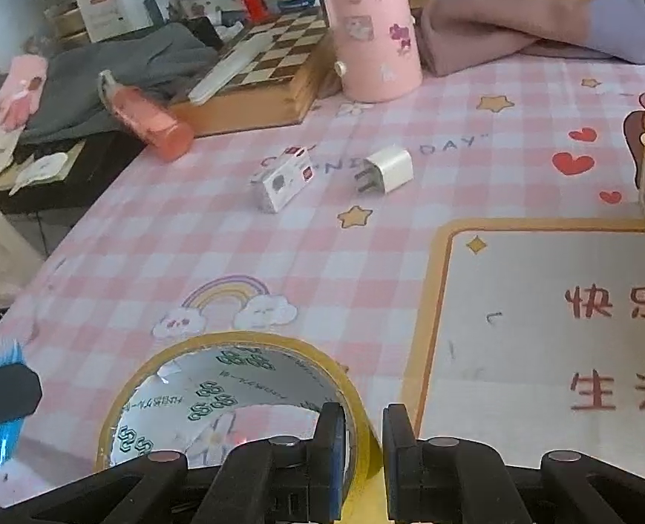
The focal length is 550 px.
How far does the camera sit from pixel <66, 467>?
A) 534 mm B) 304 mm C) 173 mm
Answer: B) 304 mm
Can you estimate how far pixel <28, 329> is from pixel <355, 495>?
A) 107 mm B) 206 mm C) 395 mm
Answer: C) 395 mm
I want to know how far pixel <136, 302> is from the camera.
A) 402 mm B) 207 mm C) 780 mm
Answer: A) 402 mm
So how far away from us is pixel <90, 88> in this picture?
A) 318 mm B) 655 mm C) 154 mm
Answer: B) 655 mm
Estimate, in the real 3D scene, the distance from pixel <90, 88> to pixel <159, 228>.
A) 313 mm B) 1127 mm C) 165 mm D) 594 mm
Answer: A) 313 mm
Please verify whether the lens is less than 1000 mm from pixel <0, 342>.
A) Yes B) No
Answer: A) Yes
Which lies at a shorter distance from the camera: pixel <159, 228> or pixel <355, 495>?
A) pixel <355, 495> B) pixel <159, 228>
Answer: A) pixel <355, 495>
